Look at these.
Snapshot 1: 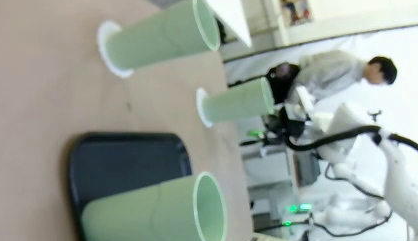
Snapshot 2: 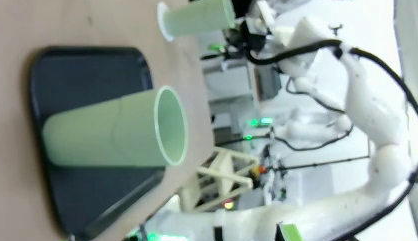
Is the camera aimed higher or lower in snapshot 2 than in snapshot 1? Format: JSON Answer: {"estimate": "lower"}
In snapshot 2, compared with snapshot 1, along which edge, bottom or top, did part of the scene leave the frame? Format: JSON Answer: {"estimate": "top"}
